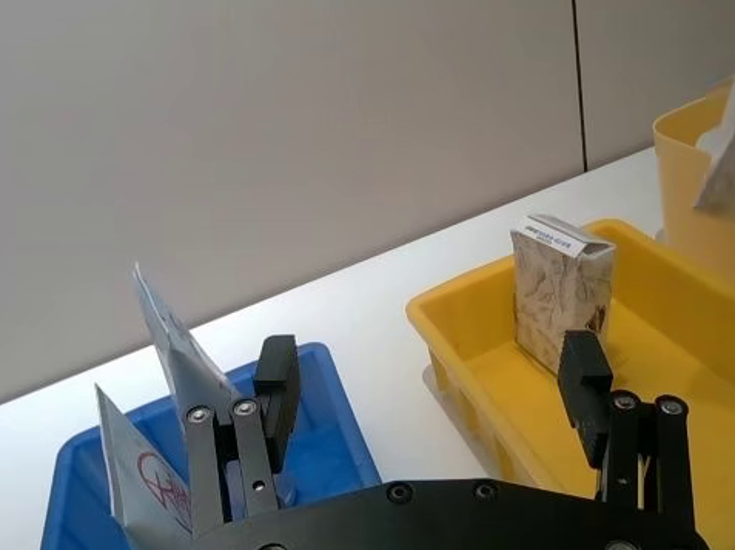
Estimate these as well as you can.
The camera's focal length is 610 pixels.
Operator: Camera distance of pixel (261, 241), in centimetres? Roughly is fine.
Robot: Somewhere near 58 cm.
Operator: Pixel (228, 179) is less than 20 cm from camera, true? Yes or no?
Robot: No.
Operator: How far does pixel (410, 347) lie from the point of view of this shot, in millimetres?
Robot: 509 mm or so.
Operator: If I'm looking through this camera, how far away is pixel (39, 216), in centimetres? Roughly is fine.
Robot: The depth is 49 cm.
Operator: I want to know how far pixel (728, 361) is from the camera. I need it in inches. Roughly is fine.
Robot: Pixel (728, 361) sits about 15 in away.
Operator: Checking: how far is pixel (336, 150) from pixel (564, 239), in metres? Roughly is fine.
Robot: Approximately 0.27 m.
